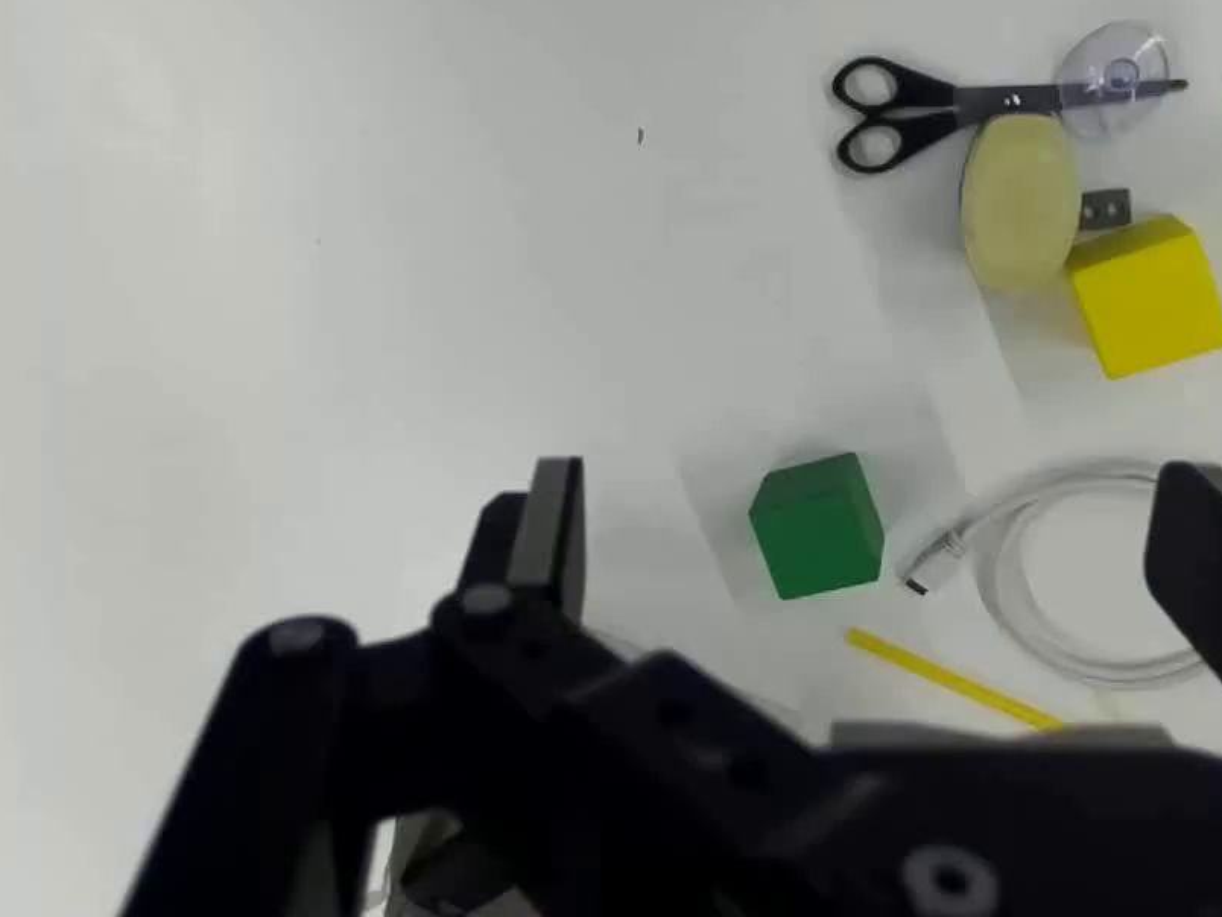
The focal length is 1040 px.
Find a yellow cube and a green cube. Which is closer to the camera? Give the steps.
Yellow cube: pixel (1151, 295), depth ≈ 42.0 cm
Green cube: pixel (818, 531), depth ≈ 48.4 cm
Comparison: 42.0 < 48.4
Closer: yellow cube
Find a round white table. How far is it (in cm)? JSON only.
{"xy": [309, 279], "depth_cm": 57.8}
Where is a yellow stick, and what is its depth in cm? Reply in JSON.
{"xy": [953, 679], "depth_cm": 54.7}
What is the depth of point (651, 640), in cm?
58.9
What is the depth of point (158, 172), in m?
0.58
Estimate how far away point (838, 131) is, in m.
0.48
